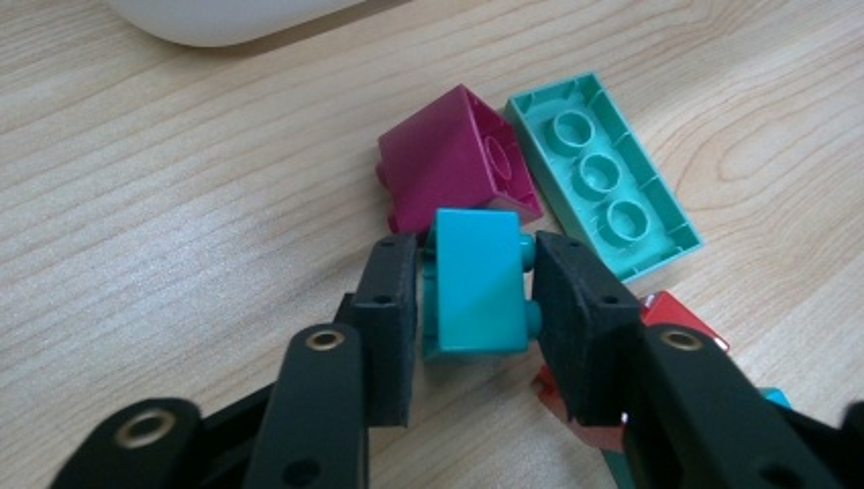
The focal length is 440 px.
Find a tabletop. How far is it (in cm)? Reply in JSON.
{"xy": [162, 204], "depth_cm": 12.2}
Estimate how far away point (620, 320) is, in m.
0.070
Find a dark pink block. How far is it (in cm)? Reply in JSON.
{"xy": [449, 161], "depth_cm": 10.9}
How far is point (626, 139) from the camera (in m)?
0.135
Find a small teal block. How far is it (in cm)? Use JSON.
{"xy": [473, 284], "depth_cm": 8.7}
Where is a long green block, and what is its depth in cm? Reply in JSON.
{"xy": [600, 174], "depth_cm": 13.5}
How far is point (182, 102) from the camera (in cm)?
13.3
